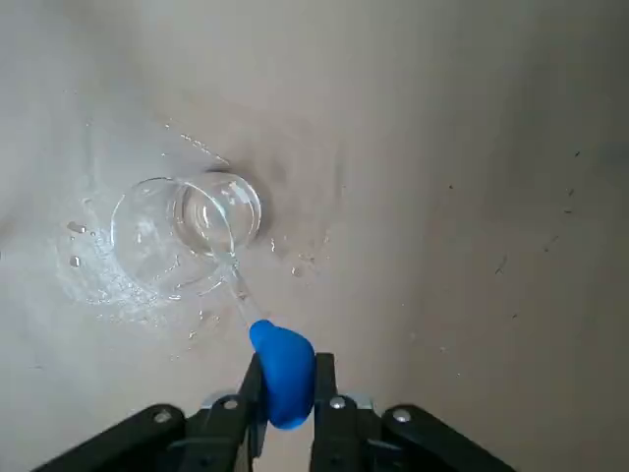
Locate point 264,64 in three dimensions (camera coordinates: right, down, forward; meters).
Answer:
(-0.048, -0.163, 0.357)

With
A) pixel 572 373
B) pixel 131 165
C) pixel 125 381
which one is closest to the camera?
pixel 131 165

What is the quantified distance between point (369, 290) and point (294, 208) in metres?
0.116

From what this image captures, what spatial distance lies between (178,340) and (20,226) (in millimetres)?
208

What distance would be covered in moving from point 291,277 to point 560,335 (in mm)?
295

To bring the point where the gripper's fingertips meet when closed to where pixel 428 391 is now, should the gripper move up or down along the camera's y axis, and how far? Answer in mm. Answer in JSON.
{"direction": "down", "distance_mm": 119}

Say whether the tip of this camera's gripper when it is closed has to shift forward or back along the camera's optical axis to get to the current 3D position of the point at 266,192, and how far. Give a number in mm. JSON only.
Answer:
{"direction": "forward", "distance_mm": 229}

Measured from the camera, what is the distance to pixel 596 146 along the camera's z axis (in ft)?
1.178

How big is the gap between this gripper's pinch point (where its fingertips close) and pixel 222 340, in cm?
29.1

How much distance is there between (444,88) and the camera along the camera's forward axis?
1.162 ft

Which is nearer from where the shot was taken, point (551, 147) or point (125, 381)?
point (551, 147)

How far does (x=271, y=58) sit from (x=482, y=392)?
41.7 cm

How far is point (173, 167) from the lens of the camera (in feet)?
1.257

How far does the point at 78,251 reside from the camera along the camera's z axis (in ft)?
1.340

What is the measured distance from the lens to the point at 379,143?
14.50 inches

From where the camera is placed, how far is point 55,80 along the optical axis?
14.52 inches

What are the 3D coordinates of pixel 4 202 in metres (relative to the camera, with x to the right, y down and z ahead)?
(-0.329, -0.038, 0.399)

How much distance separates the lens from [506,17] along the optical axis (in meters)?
0.339

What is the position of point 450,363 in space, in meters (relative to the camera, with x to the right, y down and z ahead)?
(0.149, 0.139, 0.418)

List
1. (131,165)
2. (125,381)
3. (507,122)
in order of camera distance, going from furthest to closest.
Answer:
(125,381) → (131,165) → (507,122)

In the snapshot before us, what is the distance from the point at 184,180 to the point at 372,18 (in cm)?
23.6

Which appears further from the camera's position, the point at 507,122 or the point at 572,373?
the point at 572,373

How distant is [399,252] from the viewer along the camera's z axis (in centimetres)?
39.2

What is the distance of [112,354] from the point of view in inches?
17.12

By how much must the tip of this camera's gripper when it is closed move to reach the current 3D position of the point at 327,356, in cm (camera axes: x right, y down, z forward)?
(1.3, -1.0, -1.3)

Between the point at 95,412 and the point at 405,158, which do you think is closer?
the point at 405,158

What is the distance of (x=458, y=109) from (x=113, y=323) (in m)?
0.428
